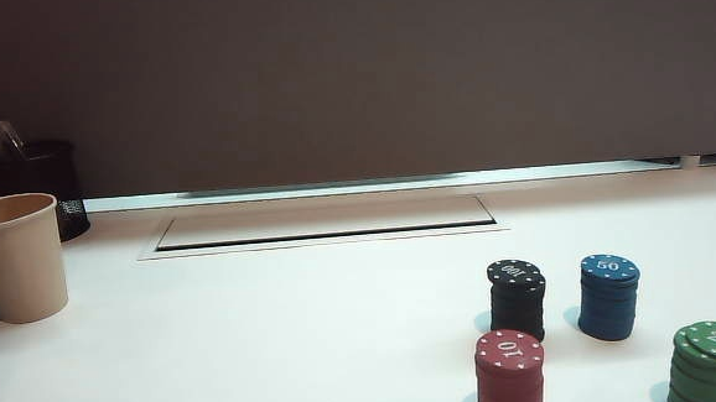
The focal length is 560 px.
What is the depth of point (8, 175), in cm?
59.1
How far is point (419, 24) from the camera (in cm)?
65.6
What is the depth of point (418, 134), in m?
0.709
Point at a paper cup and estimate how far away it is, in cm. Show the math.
Pixel: (22, 272)
Edges: (13, 196), (28, 322)
Size in pixels = √((28 − 13)² + (322 − 196)²) = 127 px
Actual size ≈ 11.3 cm
Depth = focal length × actual size / size in pixels = 560 × 11.3 / 127 = 49.8 cm
